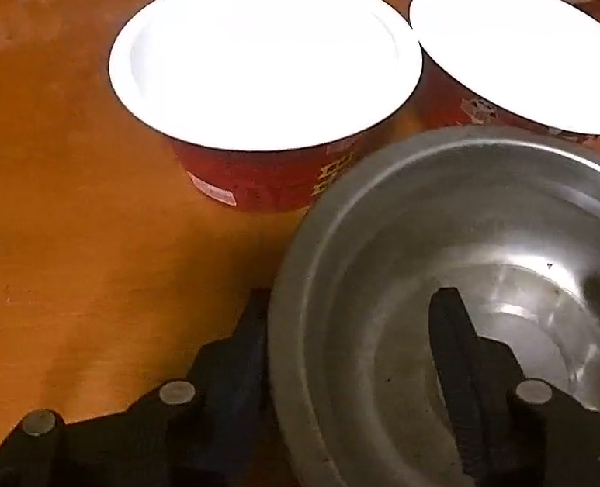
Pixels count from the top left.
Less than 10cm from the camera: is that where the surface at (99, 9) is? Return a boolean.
false
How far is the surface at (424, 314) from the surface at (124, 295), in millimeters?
~102mm
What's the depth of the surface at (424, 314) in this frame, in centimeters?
It's roughly 15.2cm from the lens.
